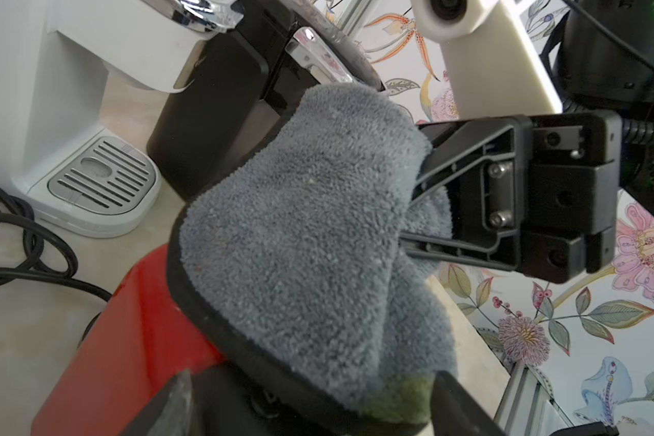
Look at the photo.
The up/down move of the end effector in its own frame that lines it up with the grey cloth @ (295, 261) is 2.5 centimeters up.
Compared with the fingertips, the grey cloth sits off to the side by 0.6 centimeters left.
Along where the gripper points, the separation between its tips and the grey cloth is 2.3 centimeters.
